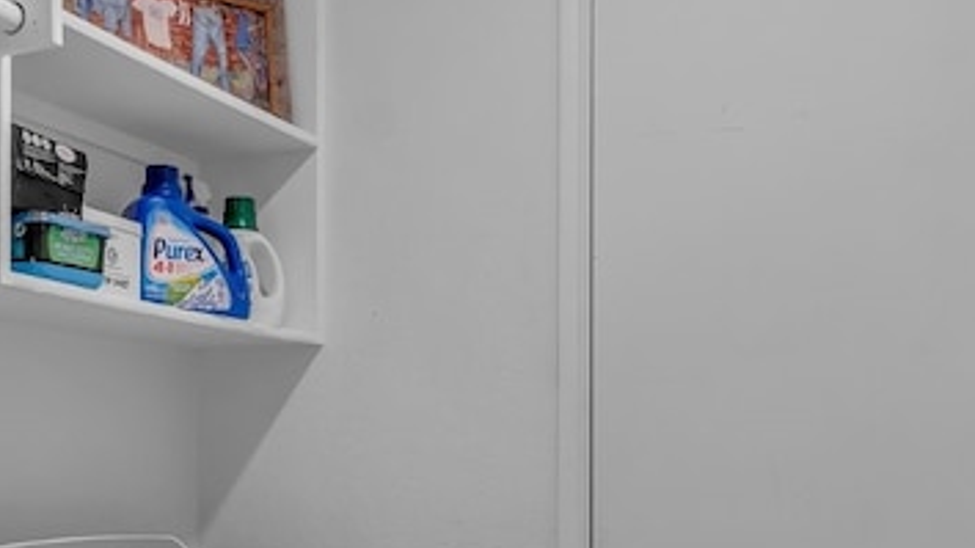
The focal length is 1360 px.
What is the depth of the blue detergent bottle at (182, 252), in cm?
222.9
